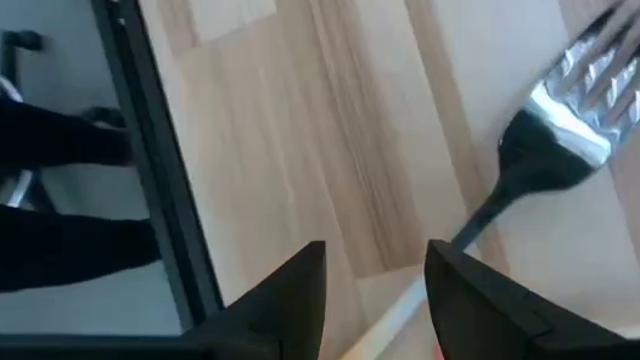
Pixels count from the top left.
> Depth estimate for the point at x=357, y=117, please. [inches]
5.8 inches
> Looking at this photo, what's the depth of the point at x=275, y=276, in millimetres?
81 millimetres
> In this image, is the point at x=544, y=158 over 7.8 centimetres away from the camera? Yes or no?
Yes
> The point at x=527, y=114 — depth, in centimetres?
12.6 centimetres
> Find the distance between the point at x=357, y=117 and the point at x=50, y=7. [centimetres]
103.1 centimetres
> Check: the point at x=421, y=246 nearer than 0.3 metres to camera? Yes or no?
Yes
